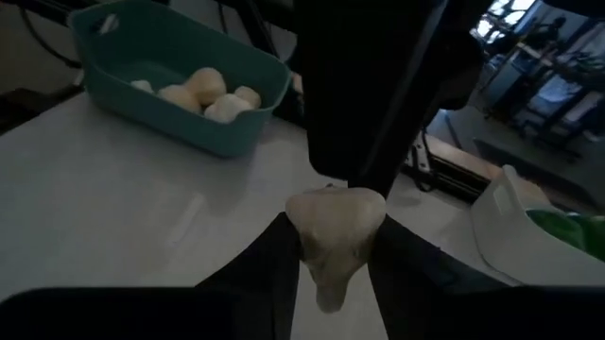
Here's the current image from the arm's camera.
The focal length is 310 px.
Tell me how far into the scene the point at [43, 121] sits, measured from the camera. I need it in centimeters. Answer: It's 29.5 cm away.
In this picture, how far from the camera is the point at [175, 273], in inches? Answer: The depth is 9.4 in.
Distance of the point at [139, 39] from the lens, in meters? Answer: I'd say 0.371 m.
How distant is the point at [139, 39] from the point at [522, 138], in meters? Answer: Around 4.378 m.
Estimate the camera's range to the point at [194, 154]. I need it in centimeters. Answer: That's 34.4 cm.
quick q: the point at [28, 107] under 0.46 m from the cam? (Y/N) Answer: Y
